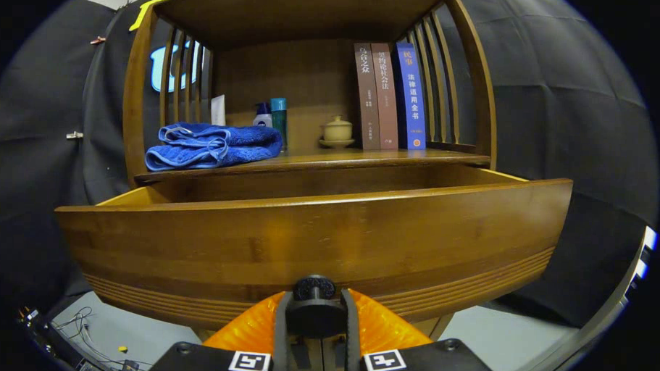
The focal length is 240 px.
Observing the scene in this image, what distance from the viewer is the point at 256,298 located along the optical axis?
0.464ft

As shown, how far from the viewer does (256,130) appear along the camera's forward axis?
0.356 meters

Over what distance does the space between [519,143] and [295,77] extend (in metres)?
0.794

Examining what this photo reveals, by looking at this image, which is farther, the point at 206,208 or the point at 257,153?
the point at 257,153

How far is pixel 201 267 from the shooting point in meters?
0.135

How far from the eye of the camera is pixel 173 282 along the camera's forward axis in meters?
0.134

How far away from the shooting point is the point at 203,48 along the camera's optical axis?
0.450 m

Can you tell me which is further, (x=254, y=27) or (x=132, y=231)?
(x=254, y=27)

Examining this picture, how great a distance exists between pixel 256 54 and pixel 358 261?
0.657m

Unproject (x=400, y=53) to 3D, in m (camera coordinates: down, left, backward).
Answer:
(-0.313, -0.147, -0.402)

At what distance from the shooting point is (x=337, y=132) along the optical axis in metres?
0.515

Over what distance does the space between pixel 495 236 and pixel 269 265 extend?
16.8 cm

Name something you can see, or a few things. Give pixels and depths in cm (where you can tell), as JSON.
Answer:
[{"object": "countertop", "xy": [350, 158], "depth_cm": 30.3}, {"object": "light grey floor", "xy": [495, 337]}, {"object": "folded blue towel", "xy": [212, 145], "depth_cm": 28.5}, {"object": "drawer", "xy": [314, 243], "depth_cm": 13.8}, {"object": "wooden cabinet", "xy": [314, 141]}, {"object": "white card", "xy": [218, 110], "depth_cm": 49.0}]

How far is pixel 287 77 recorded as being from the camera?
22.21 inches

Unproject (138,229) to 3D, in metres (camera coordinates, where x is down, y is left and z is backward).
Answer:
(0.034, 0.135, -0.125)

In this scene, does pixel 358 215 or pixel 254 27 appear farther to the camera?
pixel 254 27

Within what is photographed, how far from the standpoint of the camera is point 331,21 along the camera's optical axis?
441mm

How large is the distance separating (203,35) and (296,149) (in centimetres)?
42.7
